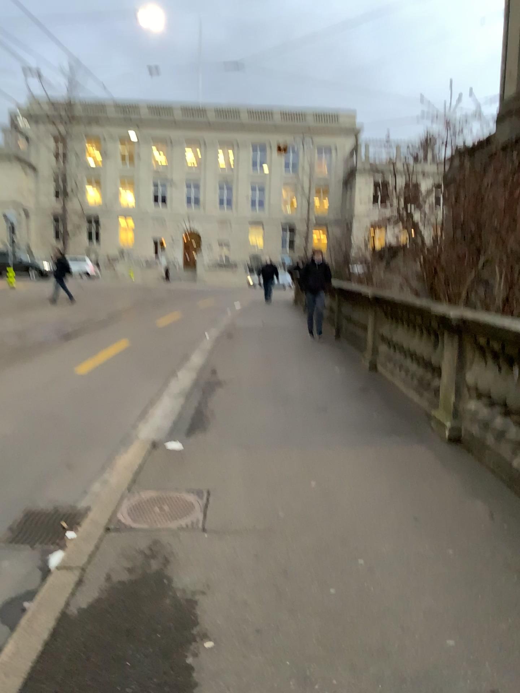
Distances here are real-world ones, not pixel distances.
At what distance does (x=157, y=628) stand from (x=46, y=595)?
1.83 feet

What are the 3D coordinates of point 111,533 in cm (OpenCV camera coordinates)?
(-81, 107, 314)

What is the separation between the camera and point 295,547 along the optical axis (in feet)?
9.84

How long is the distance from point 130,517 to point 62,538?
1.27 ft

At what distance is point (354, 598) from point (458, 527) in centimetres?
98

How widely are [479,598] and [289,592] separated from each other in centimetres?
85

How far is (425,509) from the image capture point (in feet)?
11.4

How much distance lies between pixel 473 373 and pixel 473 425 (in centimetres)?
41

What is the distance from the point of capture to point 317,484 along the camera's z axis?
3852mm

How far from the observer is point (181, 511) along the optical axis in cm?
339

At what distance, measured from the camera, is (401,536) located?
10.3ft

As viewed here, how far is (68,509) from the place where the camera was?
372cm

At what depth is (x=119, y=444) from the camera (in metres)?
4.98

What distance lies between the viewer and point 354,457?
440 centimetres

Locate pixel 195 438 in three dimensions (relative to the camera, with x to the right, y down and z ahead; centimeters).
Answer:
(-54, 84, 483)

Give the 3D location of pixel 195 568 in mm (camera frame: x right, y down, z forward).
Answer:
(-310, 1116, 2783)

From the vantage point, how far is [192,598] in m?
2.53
